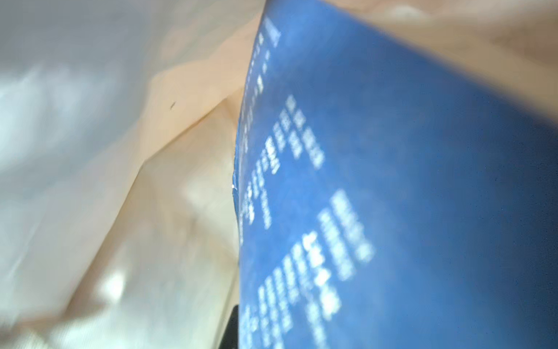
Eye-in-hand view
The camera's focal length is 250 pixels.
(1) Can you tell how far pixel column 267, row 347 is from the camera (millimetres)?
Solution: 62 millimetres
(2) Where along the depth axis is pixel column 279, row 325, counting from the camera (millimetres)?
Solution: 61 millimetres
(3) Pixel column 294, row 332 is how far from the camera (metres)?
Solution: 0.057 metres
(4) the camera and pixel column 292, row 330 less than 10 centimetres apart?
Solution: yes
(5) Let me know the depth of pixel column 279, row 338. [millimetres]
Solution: 60 millimetres
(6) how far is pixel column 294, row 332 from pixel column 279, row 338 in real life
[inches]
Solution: 0.2 inches
